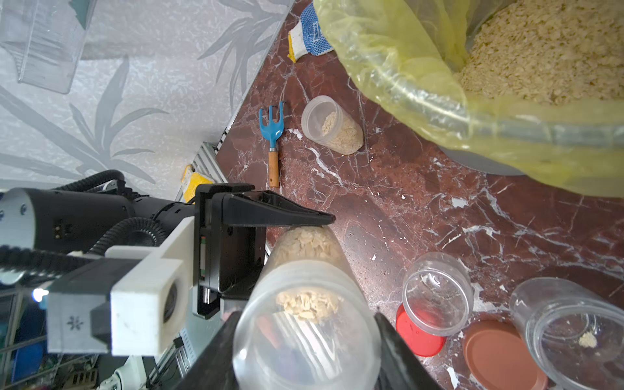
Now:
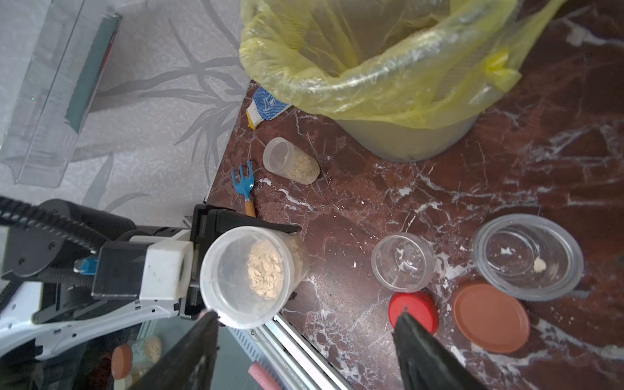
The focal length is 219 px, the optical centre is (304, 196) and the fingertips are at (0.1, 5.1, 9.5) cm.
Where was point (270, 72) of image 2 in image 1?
[363, 49]
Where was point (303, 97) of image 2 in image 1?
[406, 109]
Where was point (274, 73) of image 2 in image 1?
[370, 52]
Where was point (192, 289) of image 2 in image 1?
[202, 287]
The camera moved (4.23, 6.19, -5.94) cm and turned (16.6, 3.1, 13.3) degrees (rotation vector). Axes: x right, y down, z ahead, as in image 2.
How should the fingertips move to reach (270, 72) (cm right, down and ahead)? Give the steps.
In image 1: (363, 49)
Lens distortion: small
Without the rotation = (363, 49) rotated by (-16.6, -3.1, -13.3) degrees = (320, 122)
Shift in x = 320 - 270 = 50 px
Pixels from centre = 320 - 304 = 16 px
Depth = (focal length * move right - pixels from centre * move ahead) / shift = (219 * 4.23 - 16 * (-5.94)) / 50 = (926.37 - (-95.04)) / 50 = 1021.41 / 50 = 20.4 cm
Right of the camera ~ -3.2 cm
Down from the camera ~ -10.7 cm
Offset = (right, down, depth) - fingertips = (-3.2, -10.7, 20.4) - (0.1, 5.1, 9.5) = (-3.3, -15.8, 10.9) cm
Would closing now pinch that exact spot? no
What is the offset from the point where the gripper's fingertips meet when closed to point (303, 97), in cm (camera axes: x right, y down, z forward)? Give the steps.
In image 1: (406, 109)
Lens distortion: small
Without the rotation = (406, 109) rotated by (-16.6, -3.1, -13.3) degrees = (371, 160)
Shift in x = 371 - 303 = 68 px
Pixels from centre = 371 - 304 = 67 px
Depth = (focal length * move right - pixels from centre * move ahead) / shift = (219 * 4.23 - 67 * (-5.94)) / 68 = (926.37 - (-397.98)) / 68 = 1324.35 / 68 = 19.5 cm
Right of the camera ~ -0.1 cm
Down from the camera ~ -8.2 cm
Offset = (right, down, depth) - fingertips = (-0.1, -8.2, 19.5) - (0.1, 5.1, 9.5) = (-0.2, -13.3, 10.0) cm
Would closing now pinch that exact spot? no
